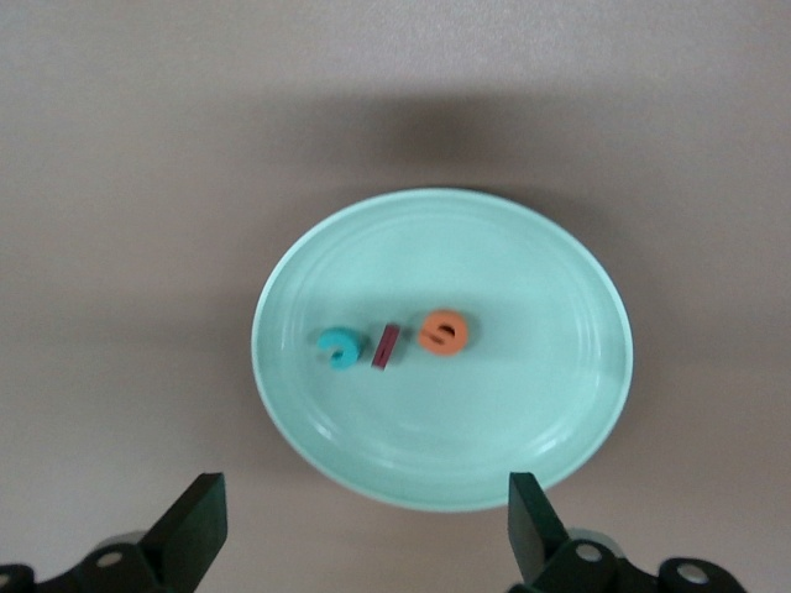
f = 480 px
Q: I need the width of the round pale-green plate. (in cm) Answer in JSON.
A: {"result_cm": 19.1}
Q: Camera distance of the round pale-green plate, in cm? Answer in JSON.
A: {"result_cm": 28.3}
